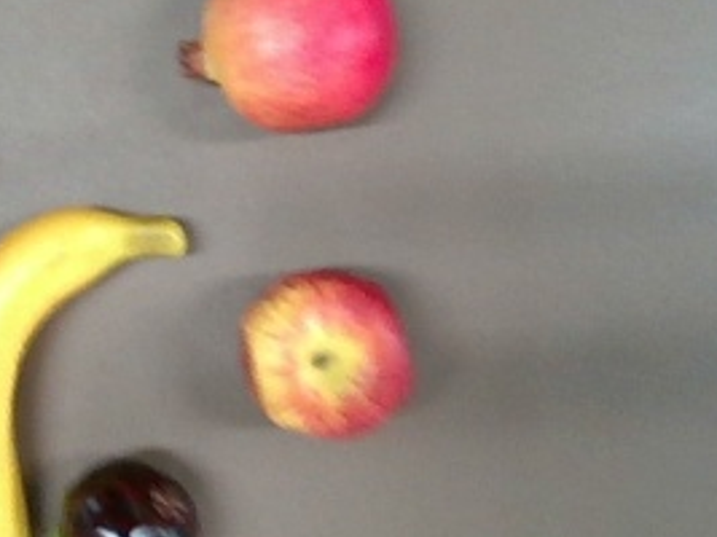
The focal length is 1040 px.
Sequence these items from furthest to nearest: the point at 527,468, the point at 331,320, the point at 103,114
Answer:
the point at 527,468 → the point at 103,114 → the point at 331,320

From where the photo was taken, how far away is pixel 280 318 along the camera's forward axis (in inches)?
16.19

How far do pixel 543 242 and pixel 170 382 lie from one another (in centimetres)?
17.9

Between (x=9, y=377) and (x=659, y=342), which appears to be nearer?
(x=9, y=377)

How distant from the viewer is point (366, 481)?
48.3cm

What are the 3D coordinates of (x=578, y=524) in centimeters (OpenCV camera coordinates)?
(9.8, 11.7, 49.3)

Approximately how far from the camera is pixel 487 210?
479 mm

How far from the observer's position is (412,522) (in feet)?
1.59

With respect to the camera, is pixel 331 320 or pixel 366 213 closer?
pixel 331 320

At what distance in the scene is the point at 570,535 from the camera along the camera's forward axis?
49.3 cm

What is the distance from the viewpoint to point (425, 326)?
0.48 metres

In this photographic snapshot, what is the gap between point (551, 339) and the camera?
0.49m

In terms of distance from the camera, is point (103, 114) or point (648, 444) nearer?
point (103, 114)

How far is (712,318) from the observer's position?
49.2cm

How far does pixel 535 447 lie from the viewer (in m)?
0.49

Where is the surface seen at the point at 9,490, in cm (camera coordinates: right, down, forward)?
(-15.3, 9.8, 44.0)

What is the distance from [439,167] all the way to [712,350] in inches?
5.82

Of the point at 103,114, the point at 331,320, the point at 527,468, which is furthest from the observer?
the point at 527,468

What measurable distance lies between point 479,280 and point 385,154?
7.1 centimetres

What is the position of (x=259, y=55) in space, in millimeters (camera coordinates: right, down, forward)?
(-39, -82, 400)

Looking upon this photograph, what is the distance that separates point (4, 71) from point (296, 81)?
0.477ft

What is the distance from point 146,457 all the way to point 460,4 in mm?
248

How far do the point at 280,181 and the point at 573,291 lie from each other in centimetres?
14.0
